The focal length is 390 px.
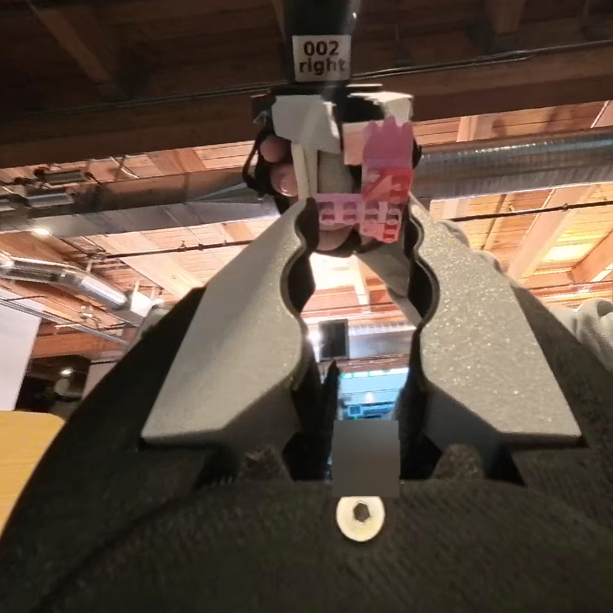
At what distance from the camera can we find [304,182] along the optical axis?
183 mm

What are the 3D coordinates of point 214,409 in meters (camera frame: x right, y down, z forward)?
(-0.015, 0.016, 0.073)

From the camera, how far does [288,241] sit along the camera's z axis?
4.34 inches

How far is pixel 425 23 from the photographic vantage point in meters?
2.225

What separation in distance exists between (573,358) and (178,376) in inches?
2.98

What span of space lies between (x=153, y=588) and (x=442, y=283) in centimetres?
7.4

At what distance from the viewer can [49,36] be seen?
8.234ft

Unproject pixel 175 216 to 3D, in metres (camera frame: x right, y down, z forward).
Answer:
(-0.931, -0.698, 2.983)

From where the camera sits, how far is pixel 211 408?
0.074 metres

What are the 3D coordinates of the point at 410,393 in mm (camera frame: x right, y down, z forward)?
(22, 17, 82)

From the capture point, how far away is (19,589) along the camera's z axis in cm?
5.8

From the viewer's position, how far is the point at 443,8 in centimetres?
212.3

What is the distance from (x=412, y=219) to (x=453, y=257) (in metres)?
0.024

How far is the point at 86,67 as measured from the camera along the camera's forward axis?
7.887 ft

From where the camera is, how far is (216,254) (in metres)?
5.139
